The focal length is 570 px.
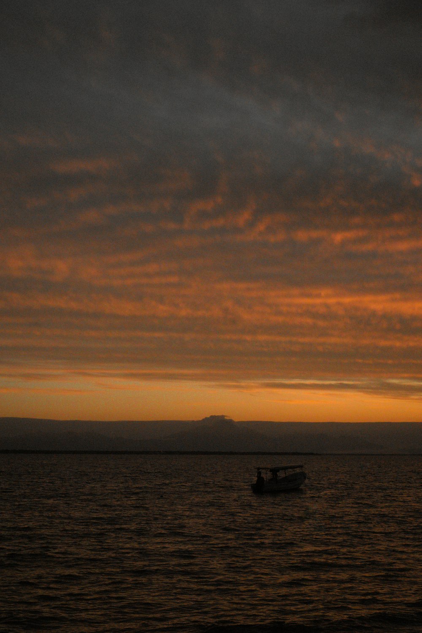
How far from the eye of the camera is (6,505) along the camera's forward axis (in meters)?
67.2

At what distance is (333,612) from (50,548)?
72.9 feet

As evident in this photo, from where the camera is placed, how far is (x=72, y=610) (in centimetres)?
2566

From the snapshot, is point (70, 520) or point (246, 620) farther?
point (70, 520)

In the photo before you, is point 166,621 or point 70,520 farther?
point 70,520

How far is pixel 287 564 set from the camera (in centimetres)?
3562

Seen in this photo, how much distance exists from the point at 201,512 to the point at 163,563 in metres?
27.4

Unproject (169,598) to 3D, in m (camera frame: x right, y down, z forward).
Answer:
(-2.04, 13.83, 27.80)

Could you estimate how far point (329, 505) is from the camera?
2852 inches

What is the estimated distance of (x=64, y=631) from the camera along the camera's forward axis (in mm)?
22969

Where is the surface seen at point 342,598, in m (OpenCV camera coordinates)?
(6.46, 13.85, 27.81)

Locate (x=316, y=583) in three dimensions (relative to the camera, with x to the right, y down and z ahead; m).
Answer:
(5.70, 14.44, 30.64)

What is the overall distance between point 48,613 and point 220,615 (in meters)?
7.63

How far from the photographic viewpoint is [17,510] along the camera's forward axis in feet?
202

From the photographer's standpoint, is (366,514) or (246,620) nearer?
(246,620)

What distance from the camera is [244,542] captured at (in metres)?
43.8

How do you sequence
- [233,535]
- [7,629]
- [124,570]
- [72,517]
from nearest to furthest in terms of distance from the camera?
1. [7,629]
2. [124,570]
3. [233,535]
4. [72,517]

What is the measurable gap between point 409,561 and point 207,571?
13630 mm

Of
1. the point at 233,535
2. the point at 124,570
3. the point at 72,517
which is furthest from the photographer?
the point at 72,517

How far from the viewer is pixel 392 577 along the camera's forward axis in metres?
32.2

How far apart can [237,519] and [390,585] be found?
1145 inches

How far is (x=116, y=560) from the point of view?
3600 centimetres

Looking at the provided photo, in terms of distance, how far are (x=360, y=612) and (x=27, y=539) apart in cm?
2724
